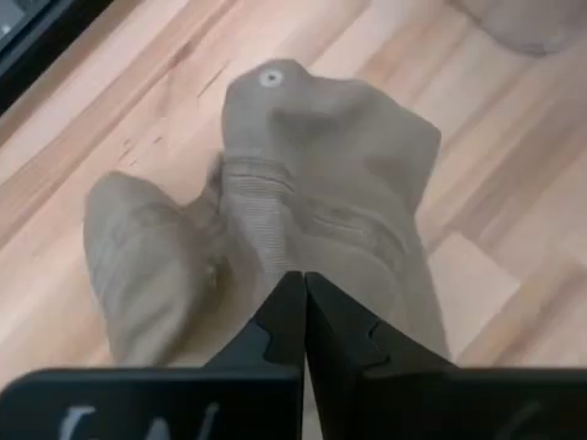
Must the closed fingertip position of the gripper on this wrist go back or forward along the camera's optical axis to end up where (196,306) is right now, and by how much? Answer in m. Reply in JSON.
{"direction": "forward", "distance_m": 0.066}

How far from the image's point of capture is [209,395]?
1.34 inches

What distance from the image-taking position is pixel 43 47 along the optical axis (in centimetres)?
24.1

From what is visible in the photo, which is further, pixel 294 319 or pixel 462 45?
pixel 462 45

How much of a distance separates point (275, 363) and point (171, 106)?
0.692 ft

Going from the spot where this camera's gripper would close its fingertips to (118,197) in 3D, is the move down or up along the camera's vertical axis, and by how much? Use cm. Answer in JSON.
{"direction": "up", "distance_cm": 3.1}

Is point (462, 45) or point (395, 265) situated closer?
point (395, 265)

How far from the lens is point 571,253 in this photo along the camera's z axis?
0.672 ft

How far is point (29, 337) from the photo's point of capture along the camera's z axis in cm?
21.6

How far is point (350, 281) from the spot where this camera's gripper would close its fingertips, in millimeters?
23

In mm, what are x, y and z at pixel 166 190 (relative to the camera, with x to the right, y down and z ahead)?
(-74, -17, 227)

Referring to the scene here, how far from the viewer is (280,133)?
12.6cm

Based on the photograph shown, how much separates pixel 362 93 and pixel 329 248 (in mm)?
57

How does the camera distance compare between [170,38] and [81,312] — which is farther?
[170,38]

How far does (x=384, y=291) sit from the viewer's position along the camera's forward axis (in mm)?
133

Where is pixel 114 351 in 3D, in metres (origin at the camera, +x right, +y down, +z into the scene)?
(-0.084, 0.061, 0.178)

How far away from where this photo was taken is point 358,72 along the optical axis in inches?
9.11

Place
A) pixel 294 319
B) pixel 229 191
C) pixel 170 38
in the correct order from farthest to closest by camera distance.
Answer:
pixel 170 38 → pixel 229 191 → pixel 294 319

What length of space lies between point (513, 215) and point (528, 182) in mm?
20

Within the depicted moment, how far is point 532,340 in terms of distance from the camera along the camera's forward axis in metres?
0.199

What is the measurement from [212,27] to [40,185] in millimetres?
144

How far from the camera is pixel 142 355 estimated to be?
0.173 m

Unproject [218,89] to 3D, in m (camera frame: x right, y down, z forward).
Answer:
(-0.046, -0.078, 0.236)

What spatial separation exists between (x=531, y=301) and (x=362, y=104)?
5.42 inches

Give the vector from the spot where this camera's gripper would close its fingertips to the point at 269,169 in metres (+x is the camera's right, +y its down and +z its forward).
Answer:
(-0.011, -0.036, 0.012)

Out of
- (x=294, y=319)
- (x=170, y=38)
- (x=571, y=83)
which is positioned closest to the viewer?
(x=294, y=319)

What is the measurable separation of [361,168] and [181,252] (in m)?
0.087
